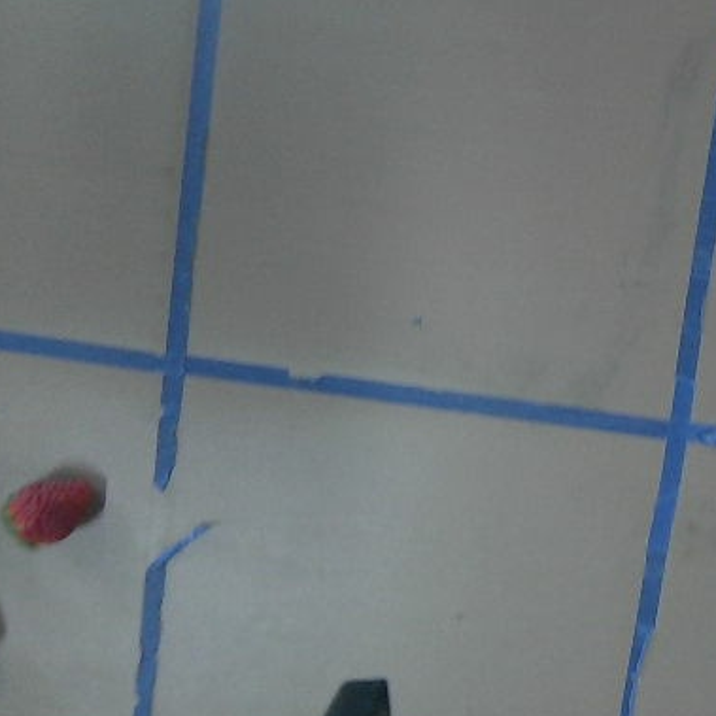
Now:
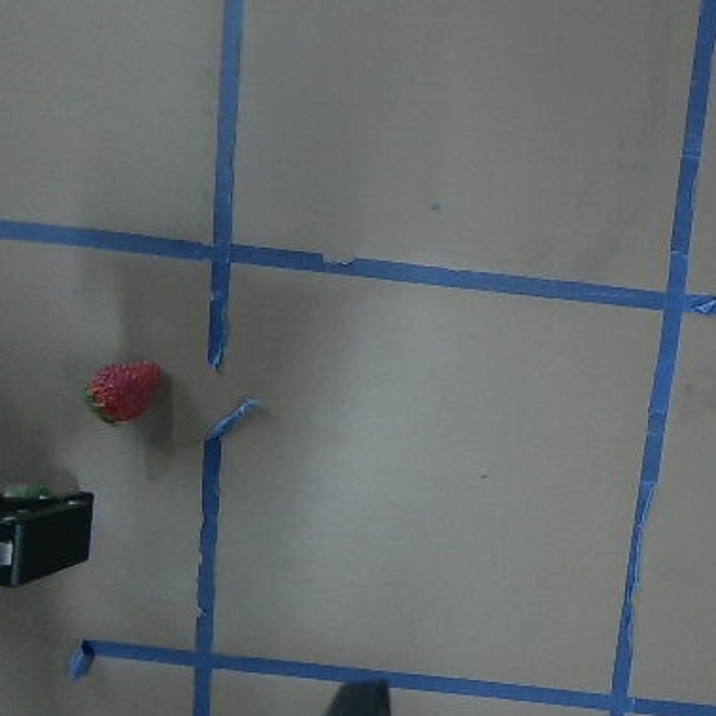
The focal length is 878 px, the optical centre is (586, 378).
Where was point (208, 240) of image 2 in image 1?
[161, 350]
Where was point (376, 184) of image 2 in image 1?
[351, 293]
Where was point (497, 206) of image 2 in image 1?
[485, 322]
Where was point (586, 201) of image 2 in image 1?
[584, 318]
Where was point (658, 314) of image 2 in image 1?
[660, 444]
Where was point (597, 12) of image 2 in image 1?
[602, 115]
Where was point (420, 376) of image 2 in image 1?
[392, 506]
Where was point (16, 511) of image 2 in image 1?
moved
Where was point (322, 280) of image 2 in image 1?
[286, 397]
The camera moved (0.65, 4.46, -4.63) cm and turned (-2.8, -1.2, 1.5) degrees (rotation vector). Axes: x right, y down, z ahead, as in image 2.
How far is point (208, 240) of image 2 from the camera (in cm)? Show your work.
Same point in image 1: (161, 350)
Lens distortion: small
Without the rotation = (161, 350) rotated by (2.8, 1.2, -1.5) degrees = (181, 318)
Shift in y = 318 - 240 = 78 px
Pixels from centre = 318 - 378 = -60 px
Depth = (focal length × move down - pixels from centre × move ahead) / shift = (878 × 4.46 - (-60) × (-4.63)) / 78 = (3915.88 - 277.8) / 78 = 3638.08 / 78 = 46.6 cm
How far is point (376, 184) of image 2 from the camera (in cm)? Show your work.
Same point in image 1: (351, 293)
Lens distortion: small
Without the rotation = (351, 293) rotated by (2.8, 1.2, -1.5) degrees = (367, 256)
Shift in y = 256 - 184 = 72 px
Pixels from centre = 256 - 378 = -122 px
Depth = (focal length × move down - pixels from centre × move ahead) / shift = (878 × 4.46 - (-122) × (-4.63)) / 72 = (3915.88 - 564.86) / 72 = 3351.02 / 72 = 46.5 cm
